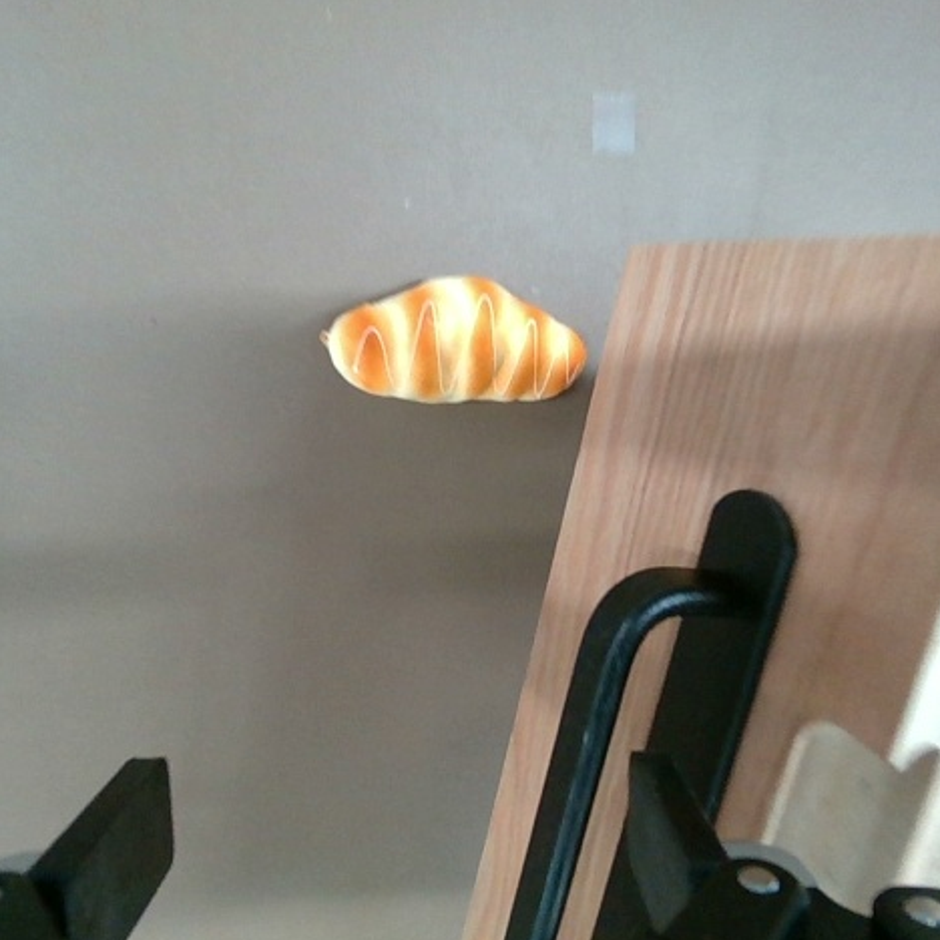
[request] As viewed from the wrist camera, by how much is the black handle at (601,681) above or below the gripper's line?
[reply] up 0.8 centimeters
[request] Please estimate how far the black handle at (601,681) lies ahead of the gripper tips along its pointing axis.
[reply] 0.7 centimeters
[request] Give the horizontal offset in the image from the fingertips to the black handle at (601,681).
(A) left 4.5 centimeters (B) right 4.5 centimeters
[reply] (B) right 4.5 centimeters
